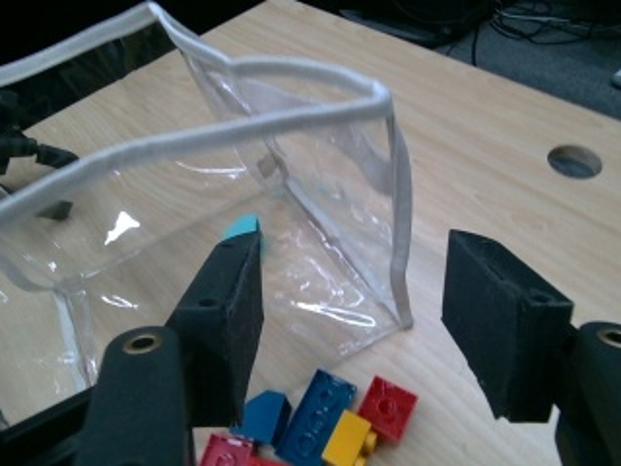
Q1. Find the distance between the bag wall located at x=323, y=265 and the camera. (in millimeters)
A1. 372 mm

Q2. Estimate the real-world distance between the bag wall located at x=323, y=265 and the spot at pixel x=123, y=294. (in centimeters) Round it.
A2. 18 cm

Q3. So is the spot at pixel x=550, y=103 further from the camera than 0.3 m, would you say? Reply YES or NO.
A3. YES

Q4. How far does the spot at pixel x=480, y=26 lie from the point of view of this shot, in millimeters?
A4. 1719 mm

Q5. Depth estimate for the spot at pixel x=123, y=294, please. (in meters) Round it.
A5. 0.38 m

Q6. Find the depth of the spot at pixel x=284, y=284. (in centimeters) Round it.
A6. 36 cm

